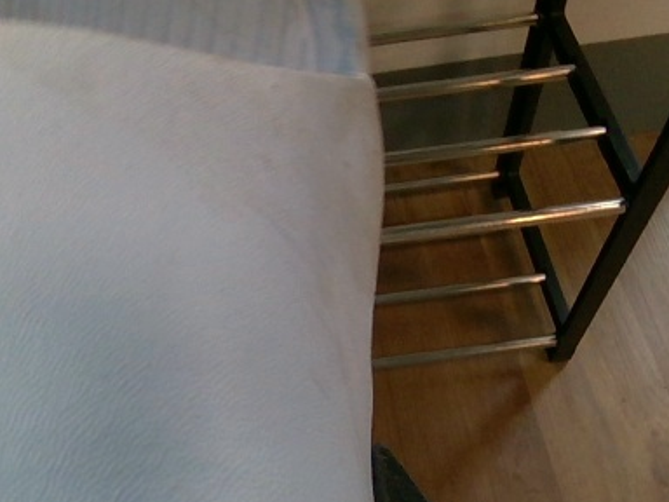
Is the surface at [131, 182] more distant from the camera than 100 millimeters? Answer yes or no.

no

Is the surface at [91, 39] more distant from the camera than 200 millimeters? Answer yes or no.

no

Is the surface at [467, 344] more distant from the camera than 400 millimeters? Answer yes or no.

yes

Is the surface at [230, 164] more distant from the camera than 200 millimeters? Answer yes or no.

no

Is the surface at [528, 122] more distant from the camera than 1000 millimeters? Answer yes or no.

no

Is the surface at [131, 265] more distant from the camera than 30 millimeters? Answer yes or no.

yes

